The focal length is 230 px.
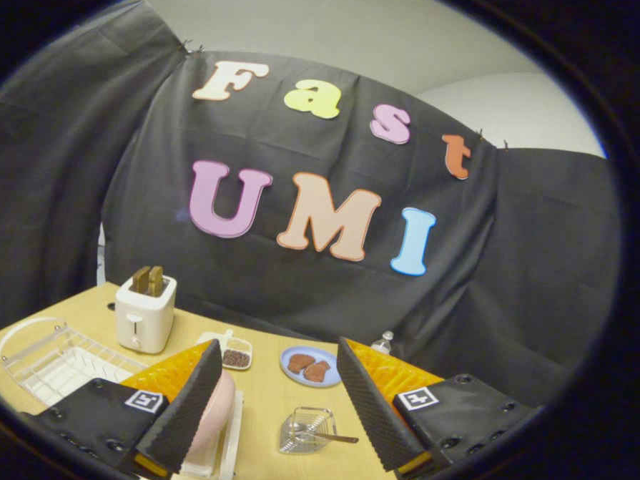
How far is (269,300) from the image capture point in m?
0.871

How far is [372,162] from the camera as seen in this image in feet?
2.985

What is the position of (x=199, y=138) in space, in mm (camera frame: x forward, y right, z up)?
(767, -463, 481)

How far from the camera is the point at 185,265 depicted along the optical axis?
0.799m

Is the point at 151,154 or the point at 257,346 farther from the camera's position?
the point at 151,154

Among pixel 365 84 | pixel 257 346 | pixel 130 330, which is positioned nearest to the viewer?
pixel 130 330

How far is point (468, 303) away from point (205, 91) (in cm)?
167.2

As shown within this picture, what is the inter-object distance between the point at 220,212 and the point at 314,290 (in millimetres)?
498

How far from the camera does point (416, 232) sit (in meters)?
0.957

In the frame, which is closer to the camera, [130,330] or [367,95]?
[130,330]

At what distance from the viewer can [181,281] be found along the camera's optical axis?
0.800m

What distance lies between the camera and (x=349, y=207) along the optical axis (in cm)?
90.1

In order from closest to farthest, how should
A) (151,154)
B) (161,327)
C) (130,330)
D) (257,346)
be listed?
(130,330), (161,327), (257,346), (151,154)

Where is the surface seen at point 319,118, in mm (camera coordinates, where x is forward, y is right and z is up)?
(850, 18, 577)

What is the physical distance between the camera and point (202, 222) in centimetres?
80.0

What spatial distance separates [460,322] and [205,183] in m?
1.349

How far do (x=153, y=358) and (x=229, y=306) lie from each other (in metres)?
0.445

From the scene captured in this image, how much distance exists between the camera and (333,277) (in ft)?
2.966

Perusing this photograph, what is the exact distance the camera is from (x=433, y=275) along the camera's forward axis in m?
0.959

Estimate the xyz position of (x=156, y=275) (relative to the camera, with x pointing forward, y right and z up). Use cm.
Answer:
(49.5, -41.9, -10.4)

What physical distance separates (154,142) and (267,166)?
50.7 centimetres

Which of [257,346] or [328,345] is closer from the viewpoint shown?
[257,346]

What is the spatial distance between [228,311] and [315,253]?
17.34 inches
